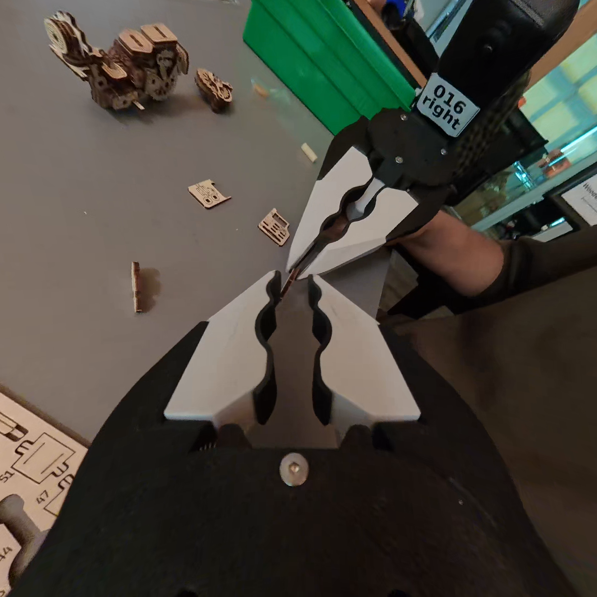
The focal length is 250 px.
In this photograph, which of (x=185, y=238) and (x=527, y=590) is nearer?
(x=527, y=590)

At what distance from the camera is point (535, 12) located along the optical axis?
11.2cm

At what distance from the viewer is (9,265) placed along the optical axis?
12.1 cm

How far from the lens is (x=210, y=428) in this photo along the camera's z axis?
6.2 centimetres

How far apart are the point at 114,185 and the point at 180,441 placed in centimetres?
18.3

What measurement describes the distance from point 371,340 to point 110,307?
0.14 meters

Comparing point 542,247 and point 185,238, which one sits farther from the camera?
point 542,247

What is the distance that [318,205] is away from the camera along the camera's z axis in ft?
0.53

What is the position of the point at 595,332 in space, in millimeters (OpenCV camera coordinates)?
(235, 27, 198)

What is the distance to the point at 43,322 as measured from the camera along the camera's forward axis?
4.69 inches

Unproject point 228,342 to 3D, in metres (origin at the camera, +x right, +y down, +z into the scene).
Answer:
(-0.024, 0.015, 0.086)

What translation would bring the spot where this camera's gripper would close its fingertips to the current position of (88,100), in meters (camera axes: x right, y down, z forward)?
(-0.155, -0.132, 0.032)

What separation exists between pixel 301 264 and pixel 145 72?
190 mm

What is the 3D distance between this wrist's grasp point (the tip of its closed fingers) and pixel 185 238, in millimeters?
92

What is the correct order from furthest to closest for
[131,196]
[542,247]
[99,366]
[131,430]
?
1. [542,247]
2. [131,196]
3. [99,366]
4. [131,430]

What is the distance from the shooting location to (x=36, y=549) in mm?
91

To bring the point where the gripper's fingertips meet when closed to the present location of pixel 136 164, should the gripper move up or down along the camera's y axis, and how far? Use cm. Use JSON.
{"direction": "up", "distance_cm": 8.5}

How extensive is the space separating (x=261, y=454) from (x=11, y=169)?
20.3cm

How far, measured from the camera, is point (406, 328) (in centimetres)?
30.2

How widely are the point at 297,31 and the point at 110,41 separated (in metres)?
0.26

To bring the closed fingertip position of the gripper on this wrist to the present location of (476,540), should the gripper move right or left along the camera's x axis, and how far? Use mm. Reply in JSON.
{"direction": "right", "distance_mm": 29}

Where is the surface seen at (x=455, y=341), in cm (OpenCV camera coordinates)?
(17.1, 4.6, 27.2)

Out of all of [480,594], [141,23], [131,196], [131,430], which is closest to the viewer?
[480,594]

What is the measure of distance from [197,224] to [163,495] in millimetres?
182

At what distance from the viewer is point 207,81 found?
0.837 feet

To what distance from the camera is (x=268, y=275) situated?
12.6 centimetres

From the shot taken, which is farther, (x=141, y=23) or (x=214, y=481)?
(x=141, y=23)
